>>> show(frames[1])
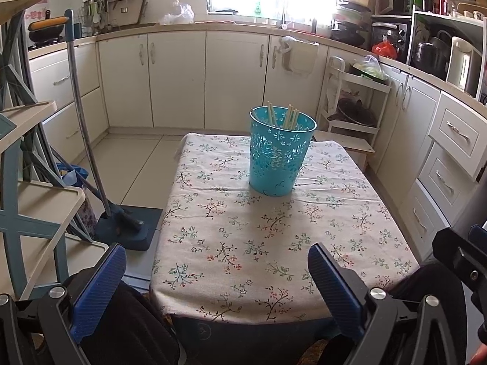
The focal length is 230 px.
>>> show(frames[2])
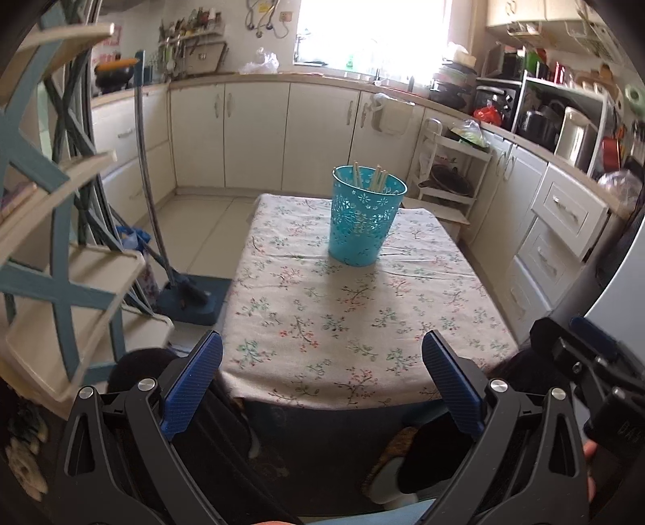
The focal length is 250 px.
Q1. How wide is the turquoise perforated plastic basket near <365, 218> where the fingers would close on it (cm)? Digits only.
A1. 11.4

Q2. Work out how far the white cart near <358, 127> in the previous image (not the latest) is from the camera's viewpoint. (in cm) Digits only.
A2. 111.4

